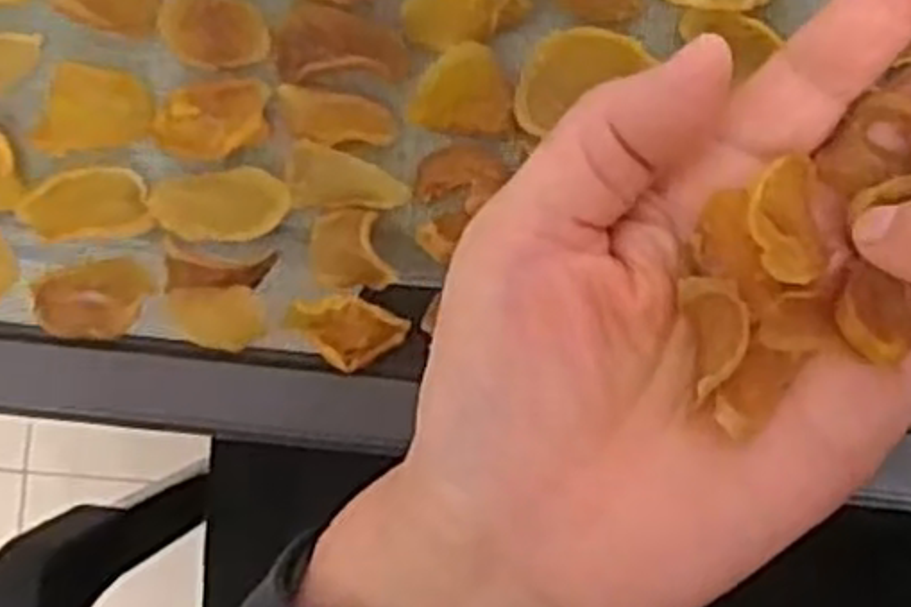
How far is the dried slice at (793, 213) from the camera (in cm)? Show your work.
Opposite edges: (782, 157), (800, 289)
True size ≈ 2.7 cm
Apparent size = √((800 - 782)² + (289 - 157)²) = 133 px
Focal length ≈ 1160 px
Depth = focal length · true size / apparent size = 1160 · 2.7 / 133 = 23.5 cm
